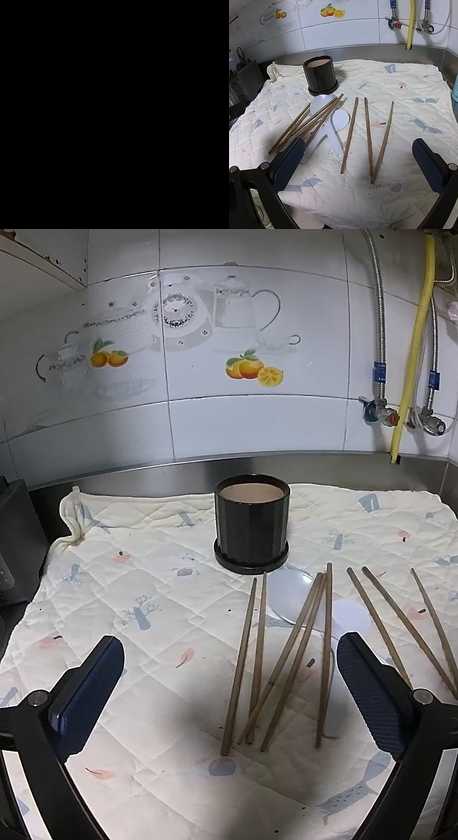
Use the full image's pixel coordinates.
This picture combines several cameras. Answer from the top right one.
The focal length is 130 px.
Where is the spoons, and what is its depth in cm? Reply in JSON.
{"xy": [335, 122], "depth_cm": 33.1}
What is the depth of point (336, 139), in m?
0.281
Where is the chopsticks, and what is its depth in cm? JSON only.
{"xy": [368, 135], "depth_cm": 29.1}
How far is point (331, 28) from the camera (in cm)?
47.3
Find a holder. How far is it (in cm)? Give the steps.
Location: (321, 78)
Edge pixels: (306, 79), (335, 72)
Size in pixels = sqrt((335 - 306)**2 + (79 - 72)**2) = 30 px
True size ~ 9.9 cm
Depth = focal length * true size / size in pixels = 130 * 9.9 / 30 = 42.9 cm
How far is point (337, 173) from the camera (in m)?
0.225
